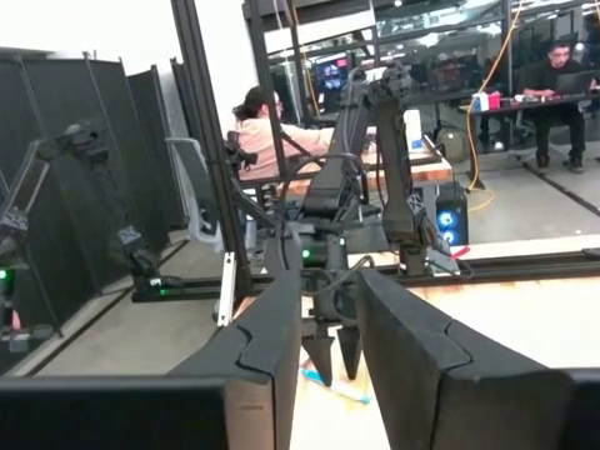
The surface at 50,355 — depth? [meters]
About 2.357 meters.
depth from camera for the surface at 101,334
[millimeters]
Estimated at 2504 millimeters.
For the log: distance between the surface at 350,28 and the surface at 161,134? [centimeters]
Somewhere around 237.3 centimeters.
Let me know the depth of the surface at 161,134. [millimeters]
Close to 3682 millimeters.
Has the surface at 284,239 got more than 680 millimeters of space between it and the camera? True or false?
False
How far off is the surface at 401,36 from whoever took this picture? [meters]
I'd estimate 4.267 meters.
